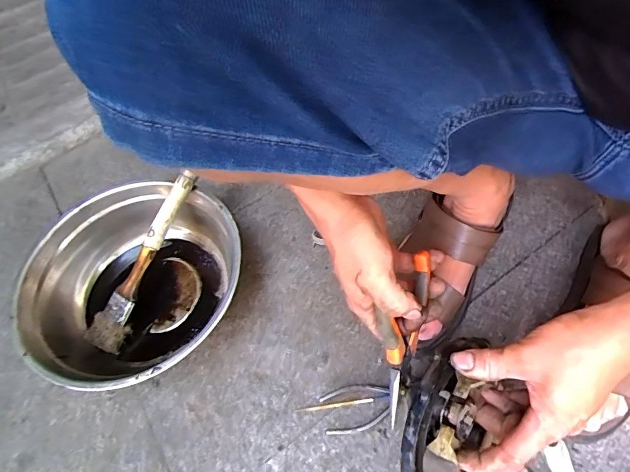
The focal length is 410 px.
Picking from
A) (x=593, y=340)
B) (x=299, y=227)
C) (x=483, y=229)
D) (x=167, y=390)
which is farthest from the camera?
(x=299, y=227)

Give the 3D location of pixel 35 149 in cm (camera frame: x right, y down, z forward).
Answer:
(-43.7, -13.6, 68.1)

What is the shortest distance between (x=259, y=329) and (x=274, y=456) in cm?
14.0

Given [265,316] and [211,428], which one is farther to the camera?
[265,316]

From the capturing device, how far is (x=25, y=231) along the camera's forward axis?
1.963 ft

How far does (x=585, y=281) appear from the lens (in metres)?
0.428

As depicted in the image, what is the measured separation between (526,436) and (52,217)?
0.653m

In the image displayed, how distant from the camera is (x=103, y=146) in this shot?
67.4cm

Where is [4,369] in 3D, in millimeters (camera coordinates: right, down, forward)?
(-363, 157, 512)

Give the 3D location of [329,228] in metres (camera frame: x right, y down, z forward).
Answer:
(0.012, -0.006, 0.329)

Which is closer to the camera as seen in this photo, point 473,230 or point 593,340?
point 593,340

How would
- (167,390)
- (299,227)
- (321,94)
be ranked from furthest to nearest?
1. (299,227)
2. (167,390)
3. (321,94)

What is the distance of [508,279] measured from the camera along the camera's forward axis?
482mm

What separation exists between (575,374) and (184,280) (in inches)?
17.52

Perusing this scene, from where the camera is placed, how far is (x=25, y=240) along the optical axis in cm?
59.9

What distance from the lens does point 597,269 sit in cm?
41.0

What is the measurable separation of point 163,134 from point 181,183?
0.374 meters

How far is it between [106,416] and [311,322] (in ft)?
0.817

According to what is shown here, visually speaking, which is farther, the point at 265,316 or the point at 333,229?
the point at 265,316

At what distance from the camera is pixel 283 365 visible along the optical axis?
1.576ft

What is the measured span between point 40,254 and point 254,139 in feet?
1.508

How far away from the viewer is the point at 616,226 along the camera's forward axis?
42.4cm

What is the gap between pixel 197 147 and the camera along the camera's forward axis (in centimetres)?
15.4
